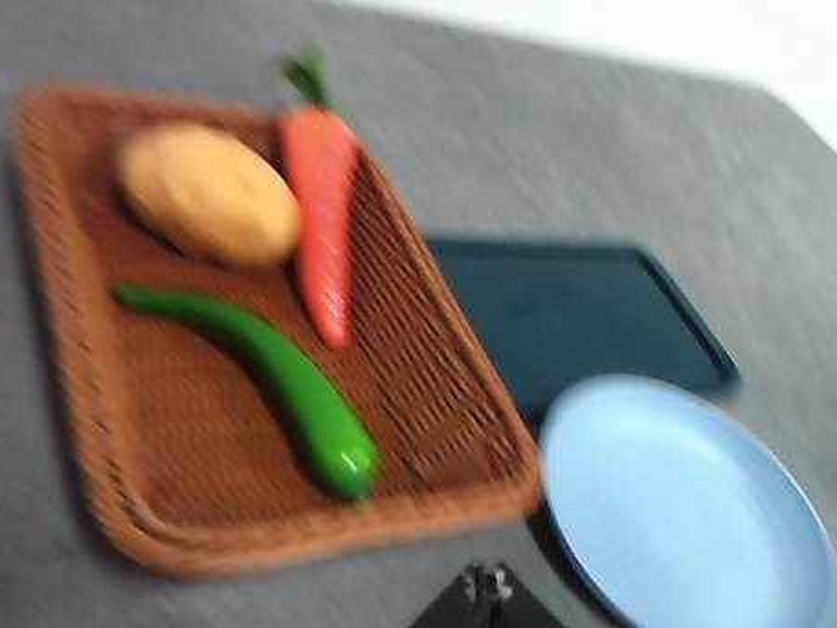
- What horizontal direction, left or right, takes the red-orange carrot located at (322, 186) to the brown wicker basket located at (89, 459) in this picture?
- left
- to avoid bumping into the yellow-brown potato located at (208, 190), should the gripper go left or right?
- right
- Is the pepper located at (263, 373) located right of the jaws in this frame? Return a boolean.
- false
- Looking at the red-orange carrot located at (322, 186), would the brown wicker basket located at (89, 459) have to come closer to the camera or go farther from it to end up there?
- farther
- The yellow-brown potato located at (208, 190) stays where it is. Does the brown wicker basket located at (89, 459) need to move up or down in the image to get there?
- up
